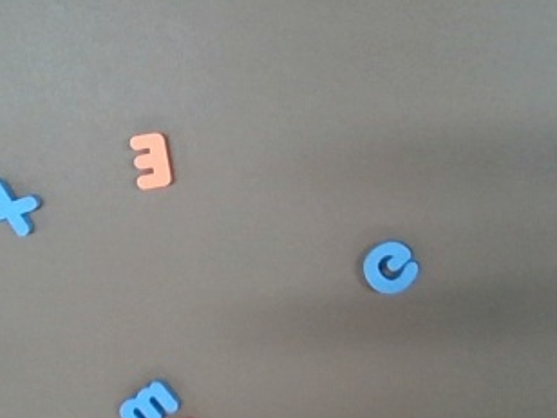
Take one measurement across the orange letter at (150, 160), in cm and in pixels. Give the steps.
Actual span ≈ 3.1 cm
Edge pixels: (147, 135), (155, 187)
Span in the image = √((155 − 147)² + (187 − 135)²) = 53 px
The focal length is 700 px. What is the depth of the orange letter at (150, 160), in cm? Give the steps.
Distance from the camera = focal length × actual span ÷ span in the image = 700 × 3.1 ÷ 53 = 40.9 cm
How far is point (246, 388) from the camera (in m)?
0.464
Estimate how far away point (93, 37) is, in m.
0.407
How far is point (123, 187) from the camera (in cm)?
43.0
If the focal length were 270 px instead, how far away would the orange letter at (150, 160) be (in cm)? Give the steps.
Distance from the camera = focal length × actual span ÷ span in the image = 270 × 3.1 ÷ 53 = 15.8 cm
